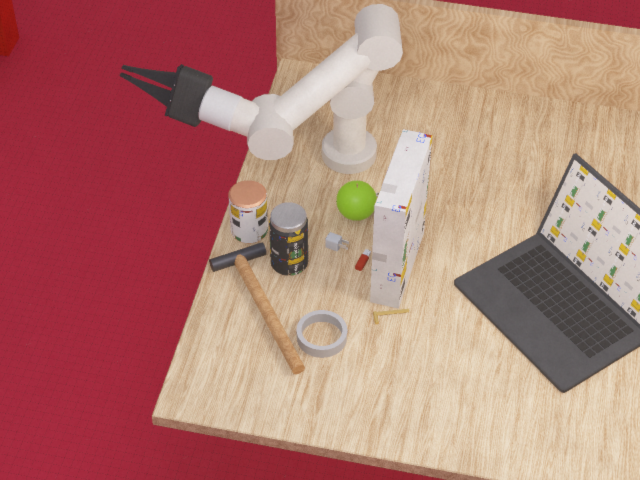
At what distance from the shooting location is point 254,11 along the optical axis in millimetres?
4304

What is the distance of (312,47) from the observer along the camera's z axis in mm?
3129

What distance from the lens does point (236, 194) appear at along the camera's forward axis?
107.74 inches

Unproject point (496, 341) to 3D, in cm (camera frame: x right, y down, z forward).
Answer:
(32.9, 18.9, 263.8)

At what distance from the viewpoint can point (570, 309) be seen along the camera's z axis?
267.4 cm

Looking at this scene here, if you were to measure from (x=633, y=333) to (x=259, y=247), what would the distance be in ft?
2.393

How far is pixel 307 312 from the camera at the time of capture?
105.63 inches

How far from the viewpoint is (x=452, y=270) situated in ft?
9.037

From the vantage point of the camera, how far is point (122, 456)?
10.608ft

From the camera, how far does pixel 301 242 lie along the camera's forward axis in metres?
2.678

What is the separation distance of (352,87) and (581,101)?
59.5 centimetres

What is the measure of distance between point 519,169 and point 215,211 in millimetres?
1064

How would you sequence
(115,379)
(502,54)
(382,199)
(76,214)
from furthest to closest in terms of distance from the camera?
(76,214), (115,379), (502,54), (382,199)

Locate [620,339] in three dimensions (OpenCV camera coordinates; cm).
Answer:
(55.7, 18.5, 262.7)

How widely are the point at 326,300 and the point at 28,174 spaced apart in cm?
141.8

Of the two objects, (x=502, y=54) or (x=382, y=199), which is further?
(x=502, y=54)

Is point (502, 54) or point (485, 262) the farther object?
point (502, 54)
